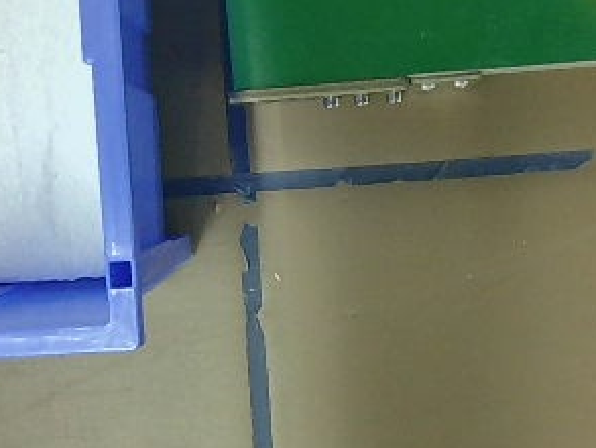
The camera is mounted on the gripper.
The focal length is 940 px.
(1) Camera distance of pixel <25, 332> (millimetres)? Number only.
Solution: 363
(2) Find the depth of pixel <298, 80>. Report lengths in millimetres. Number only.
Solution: 422
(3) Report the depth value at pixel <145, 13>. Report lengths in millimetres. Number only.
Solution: 470
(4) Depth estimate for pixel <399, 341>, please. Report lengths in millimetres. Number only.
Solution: 497
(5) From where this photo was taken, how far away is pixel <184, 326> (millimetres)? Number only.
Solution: 500
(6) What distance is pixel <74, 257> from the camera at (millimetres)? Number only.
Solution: 467
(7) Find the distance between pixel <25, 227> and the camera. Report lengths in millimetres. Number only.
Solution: 466
